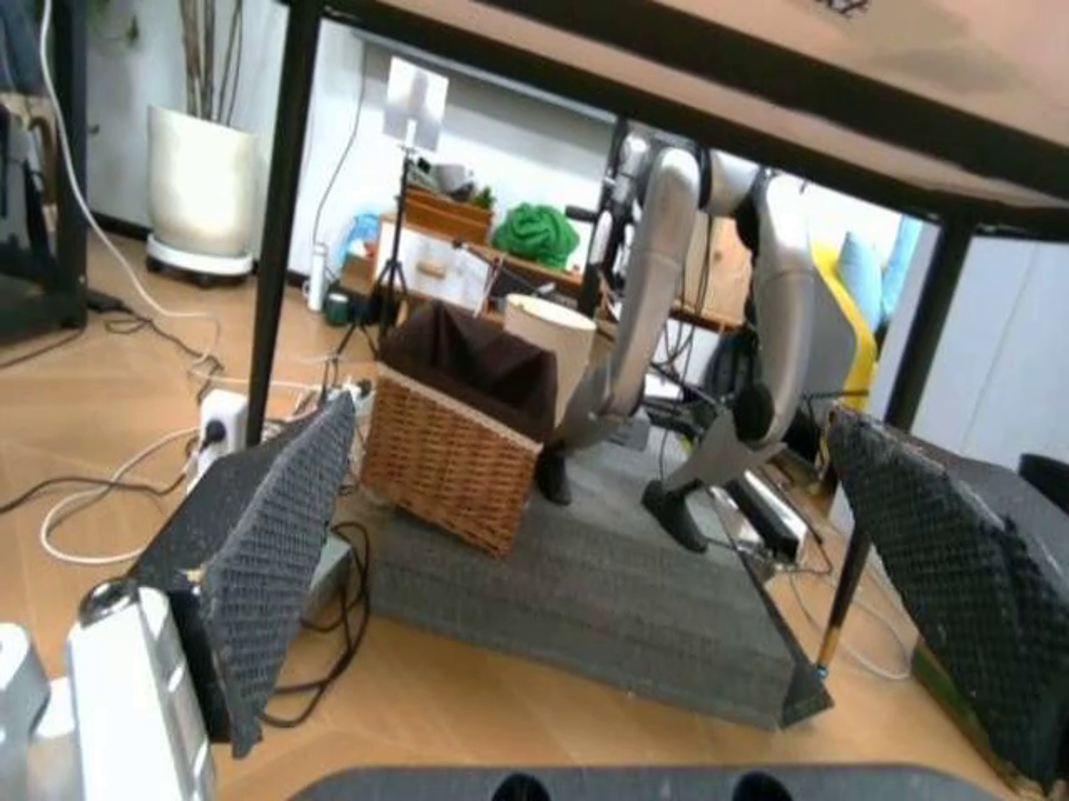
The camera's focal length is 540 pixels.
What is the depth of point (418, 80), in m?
1.881
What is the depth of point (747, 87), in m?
0.570
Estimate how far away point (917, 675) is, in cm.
122.3
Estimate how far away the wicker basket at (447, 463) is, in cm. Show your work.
Physical size ≈ 28.6 cm
Edges: (371, 425), (523, 501)
Size in the image = √((523 − 371)² + (501 − 425)²) = 170 px
Depth = focal length × physical size ÷ size in the image = 540 × 28.6 ÷ 170 = 90.8 cm
